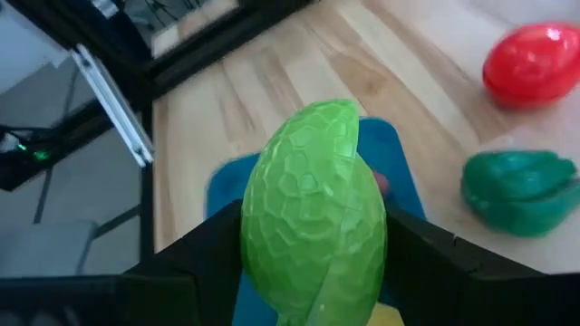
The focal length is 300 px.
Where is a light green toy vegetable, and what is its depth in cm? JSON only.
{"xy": [314, 227], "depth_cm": 7.3}
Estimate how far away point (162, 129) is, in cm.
37.5
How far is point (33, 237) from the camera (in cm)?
46.0
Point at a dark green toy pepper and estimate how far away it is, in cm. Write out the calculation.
Location: (520, 185)
Opposite edges: (520, 151), (520, 235)
Size in pixels = 235 − 151 = 84 px
Real size ≈ 4.5 cm
Distance = focal length × real size ÷ size in pixels = 300 × 4.5 ÷ 84 = 16.1 cm
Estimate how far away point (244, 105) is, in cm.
33.4
